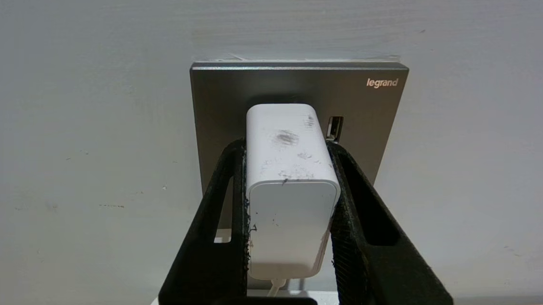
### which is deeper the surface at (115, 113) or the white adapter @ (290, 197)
surface at (115, 113)

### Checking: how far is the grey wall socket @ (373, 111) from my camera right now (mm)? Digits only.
131

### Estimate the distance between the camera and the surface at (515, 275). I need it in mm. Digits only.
212

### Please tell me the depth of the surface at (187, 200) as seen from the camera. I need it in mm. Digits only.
156

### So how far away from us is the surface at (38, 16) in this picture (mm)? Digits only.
109

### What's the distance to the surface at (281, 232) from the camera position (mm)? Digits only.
108

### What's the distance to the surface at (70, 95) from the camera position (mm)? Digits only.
123

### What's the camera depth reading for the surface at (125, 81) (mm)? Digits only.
123

